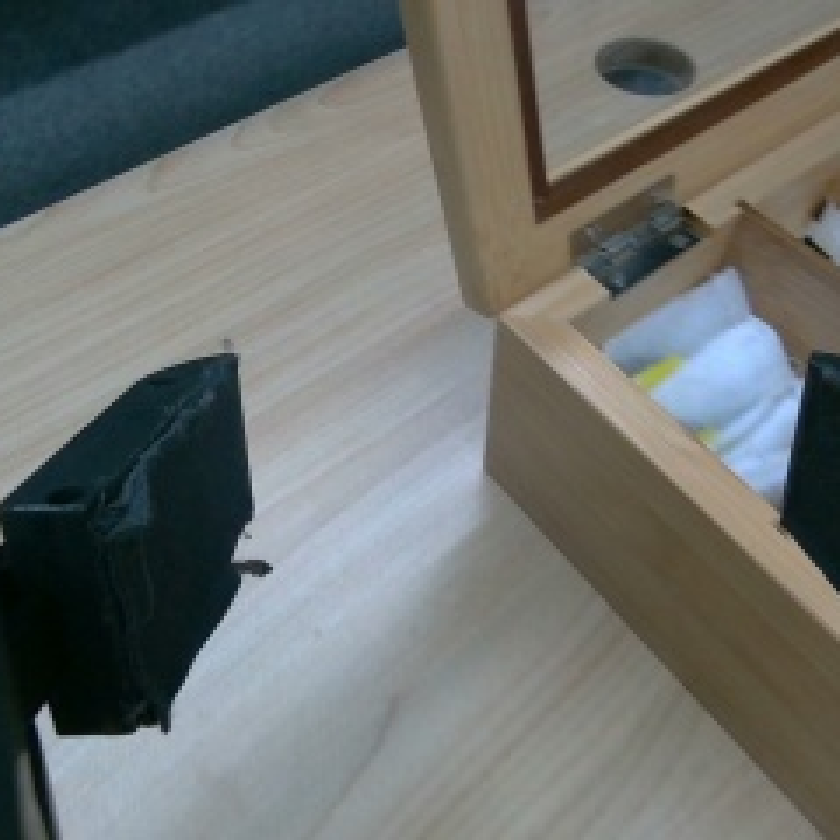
Swinging the camera right or left: which one points it more at the hinge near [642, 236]?
=> right
If someone said the lid is farther from the camera than the hinge, would they be right or wrong?
=> right
To keep the part of the wooden box near [785, 138] in the shot while discarding one half, left or right, which half goes?
=> left
In the OpenGL convention, where the camera looks down the negative z axis, which object has a z value nearer to zero, the lid or the hinge?
=> the hinge
